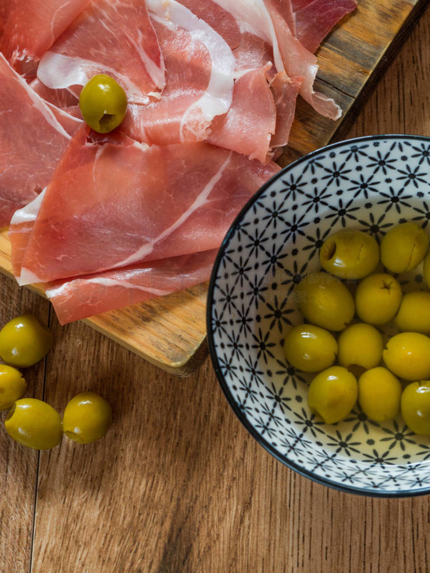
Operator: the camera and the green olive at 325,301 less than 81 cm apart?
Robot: Yep
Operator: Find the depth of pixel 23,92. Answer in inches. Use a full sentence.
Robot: In camera coordinates, pixel 23,92 has a depth of 14.3 in.
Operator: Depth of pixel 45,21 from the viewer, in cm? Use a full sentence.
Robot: The range from the camera to pixel 45,21 is 36.3 cm.
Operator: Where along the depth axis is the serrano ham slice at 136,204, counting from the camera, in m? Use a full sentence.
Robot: The serrano ham slice at 136,204 sits 0.359 m from the camera.
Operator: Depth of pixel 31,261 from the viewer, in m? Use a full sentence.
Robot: From where the picture was taken, pixel 31,261 is about 0.355 m away.
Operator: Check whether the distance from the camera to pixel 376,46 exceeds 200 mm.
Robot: Yep
